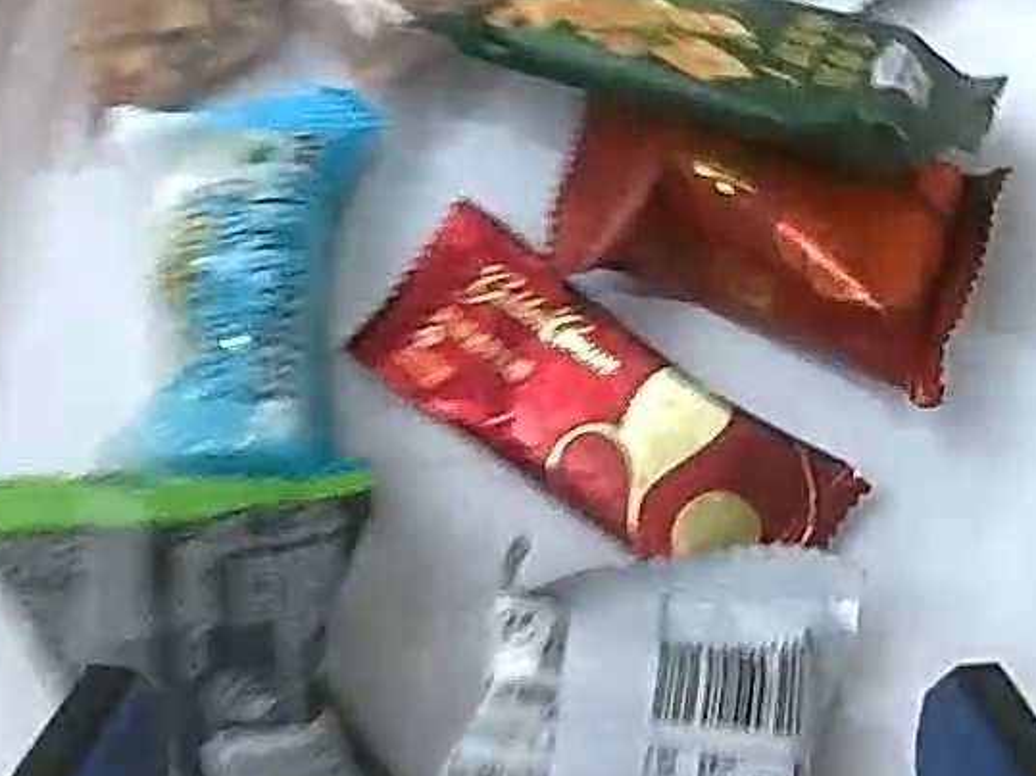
The red packet at (596, 390) stays where it is. Does the blue packet at (250, 275) need to be moved left or right to reach it?

right

The green-edged dark packet at (212, 640) is the target. Which way does the red packet at (596, 390) have to move in the image to reach it, right or left?

left

What vertical direction in the picture is the red packet at (596, 390) from the green-edged dark packet at (212, 640), up or down?

up

Does the red packet at (596, 390) measure under 4.6 cm across?

yes

Judging by the image, which way, down or up, should the green-edged dark packet at (212, 640) go to reach the blue packet at (250, 275)?

up

